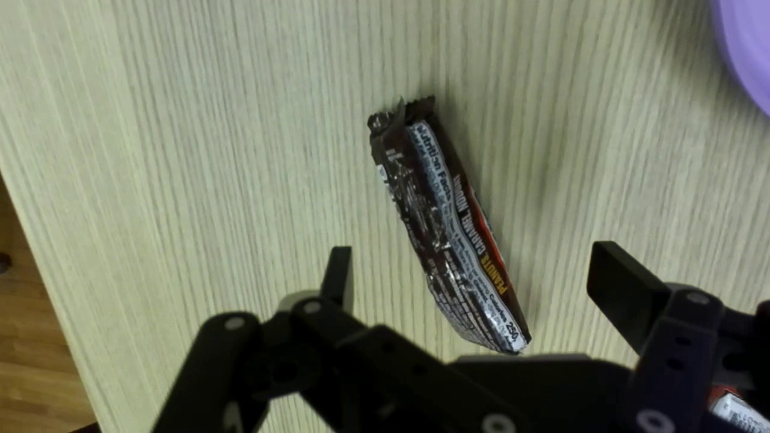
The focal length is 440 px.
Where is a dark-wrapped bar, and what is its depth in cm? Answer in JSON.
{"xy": [445, 229], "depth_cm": 18.2}
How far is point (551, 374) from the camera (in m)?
0.089
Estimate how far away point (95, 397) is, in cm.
31.3
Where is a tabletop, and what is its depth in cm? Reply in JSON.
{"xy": [210, 151], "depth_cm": 21.9}
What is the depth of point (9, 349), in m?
1.447
